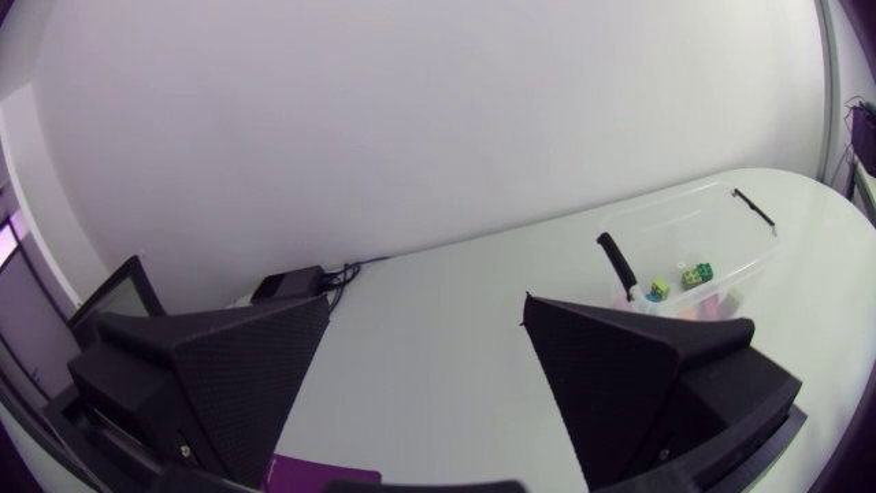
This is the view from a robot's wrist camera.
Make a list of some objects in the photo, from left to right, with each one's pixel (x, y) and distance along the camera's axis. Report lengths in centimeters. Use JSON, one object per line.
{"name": "black cable", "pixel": [336, 282], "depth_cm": 83.5}
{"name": "green toy block", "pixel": [660, 288], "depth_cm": 40.8}

